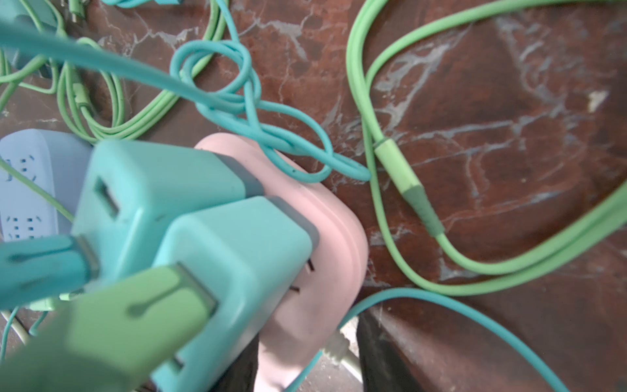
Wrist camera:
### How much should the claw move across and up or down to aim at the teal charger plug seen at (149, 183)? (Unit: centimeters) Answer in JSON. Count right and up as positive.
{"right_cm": -3.5, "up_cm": 6.7}

